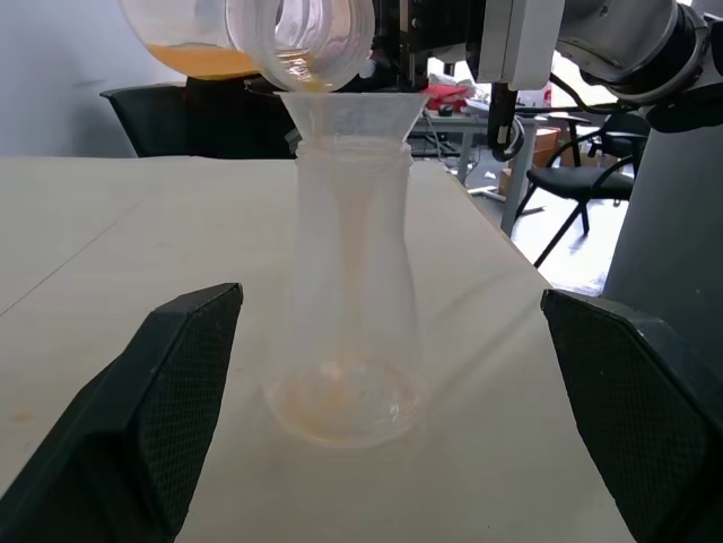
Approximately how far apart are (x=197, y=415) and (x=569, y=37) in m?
0.273

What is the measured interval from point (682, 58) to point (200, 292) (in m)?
0.322

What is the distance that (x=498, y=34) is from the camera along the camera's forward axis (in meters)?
0.173

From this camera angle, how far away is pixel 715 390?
60mm

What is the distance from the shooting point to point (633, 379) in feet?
0.228

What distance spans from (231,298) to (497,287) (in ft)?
1.013

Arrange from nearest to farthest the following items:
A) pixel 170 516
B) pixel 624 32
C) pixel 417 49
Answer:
pixel 170 516 < pixel 417 49 < pixel 624 32

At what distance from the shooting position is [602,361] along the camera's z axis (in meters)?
0.078

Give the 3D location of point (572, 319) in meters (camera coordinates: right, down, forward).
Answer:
(0.042, 0.010, 0.089)

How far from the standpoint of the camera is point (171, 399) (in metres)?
0.065

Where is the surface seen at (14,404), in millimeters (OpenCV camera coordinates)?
(-180, 70, 227)

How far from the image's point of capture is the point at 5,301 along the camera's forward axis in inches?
12.51

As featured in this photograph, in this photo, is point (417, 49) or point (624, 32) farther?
point (624, 32)

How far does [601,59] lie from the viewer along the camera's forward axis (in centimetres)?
26.6

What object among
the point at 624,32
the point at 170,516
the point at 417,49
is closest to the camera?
the point at 170,516

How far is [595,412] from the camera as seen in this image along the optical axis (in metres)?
0.079

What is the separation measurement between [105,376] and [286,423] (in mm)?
168

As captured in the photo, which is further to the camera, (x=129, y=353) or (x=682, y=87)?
(x=682, y=87)

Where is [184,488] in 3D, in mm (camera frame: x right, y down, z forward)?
(-28, 35, 70)

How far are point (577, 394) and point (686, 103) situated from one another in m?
0.295

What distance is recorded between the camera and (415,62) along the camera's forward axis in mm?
179

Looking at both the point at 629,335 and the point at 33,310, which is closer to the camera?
the point at 629,335

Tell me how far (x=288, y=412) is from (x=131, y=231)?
32.0 centimetres
